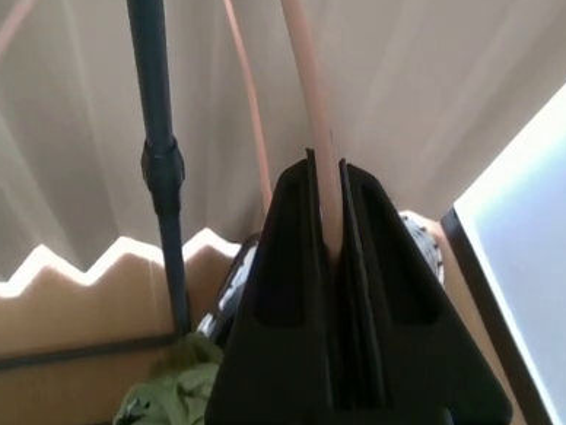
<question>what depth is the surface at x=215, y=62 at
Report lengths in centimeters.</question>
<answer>70.1 cm</answer>
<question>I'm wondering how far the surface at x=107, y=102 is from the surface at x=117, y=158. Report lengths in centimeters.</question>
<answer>15.3 cm</answer>
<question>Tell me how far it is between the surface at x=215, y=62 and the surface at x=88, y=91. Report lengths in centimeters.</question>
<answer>18.9 cm</answer>
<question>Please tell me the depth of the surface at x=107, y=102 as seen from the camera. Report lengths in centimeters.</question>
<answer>72.4 cm</answer>
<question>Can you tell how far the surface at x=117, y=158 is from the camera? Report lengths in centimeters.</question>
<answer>85.7 cm</answer>
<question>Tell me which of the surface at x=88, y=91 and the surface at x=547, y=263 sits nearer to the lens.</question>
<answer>the surface at x=88, y=91</answer>
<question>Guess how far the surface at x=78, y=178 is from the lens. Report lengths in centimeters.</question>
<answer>86.7 cm</answer>
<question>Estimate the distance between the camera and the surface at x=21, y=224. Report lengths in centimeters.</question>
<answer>92.6 cm</answer>
